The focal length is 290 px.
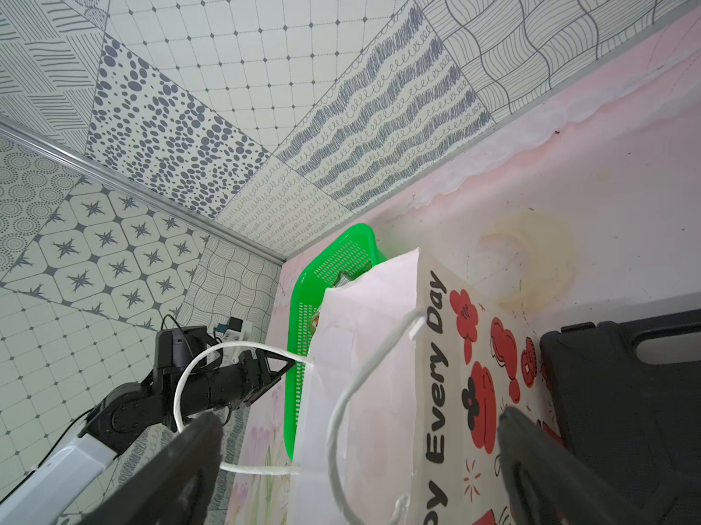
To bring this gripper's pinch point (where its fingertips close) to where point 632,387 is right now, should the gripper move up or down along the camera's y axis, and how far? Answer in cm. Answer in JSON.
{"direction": "down", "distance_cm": 5.0}

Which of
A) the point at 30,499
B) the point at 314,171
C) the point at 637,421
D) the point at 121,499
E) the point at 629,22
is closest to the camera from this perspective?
the point at 121,499

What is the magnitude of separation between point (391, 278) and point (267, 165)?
61.3 centimetres

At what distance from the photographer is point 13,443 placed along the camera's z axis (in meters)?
0.58

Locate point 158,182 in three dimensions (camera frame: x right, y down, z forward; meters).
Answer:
(-0.535, -0.210, 0.827)

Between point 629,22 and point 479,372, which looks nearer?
point 479,372

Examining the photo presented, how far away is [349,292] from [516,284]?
0.28 metres

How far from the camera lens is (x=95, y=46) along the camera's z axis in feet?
1.77

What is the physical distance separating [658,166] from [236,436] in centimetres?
101.4

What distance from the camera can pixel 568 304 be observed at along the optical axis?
0.36 metres

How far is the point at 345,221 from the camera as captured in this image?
0.88m

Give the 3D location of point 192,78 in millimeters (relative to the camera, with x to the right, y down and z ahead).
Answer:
(-307, -333, 570)

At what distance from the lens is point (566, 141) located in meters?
0.44

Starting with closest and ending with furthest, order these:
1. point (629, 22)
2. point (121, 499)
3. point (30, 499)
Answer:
point (121, 499), point (30, 499), point (629, 22)

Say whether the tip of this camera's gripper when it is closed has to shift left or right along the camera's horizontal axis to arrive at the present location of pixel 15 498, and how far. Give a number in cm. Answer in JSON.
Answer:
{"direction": "left", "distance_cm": 38.1}

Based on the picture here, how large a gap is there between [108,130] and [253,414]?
29.64 inches

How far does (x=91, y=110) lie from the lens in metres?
0.65

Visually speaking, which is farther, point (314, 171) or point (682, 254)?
point (314, 171)

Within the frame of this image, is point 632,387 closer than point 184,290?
Yes

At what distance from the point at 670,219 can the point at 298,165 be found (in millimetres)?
654

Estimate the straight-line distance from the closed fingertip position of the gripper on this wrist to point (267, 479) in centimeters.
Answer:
72.4

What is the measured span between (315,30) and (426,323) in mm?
498

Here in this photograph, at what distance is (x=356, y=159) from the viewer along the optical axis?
68.6 cm

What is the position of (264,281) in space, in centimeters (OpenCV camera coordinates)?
(-30.5, 6.2, 105.2)

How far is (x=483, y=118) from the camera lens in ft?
1.87

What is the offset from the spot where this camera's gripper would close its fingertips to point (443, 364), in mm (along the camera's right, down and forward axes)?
(57, 12, 93)

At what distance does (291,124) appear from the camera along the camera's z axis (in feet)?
2.06
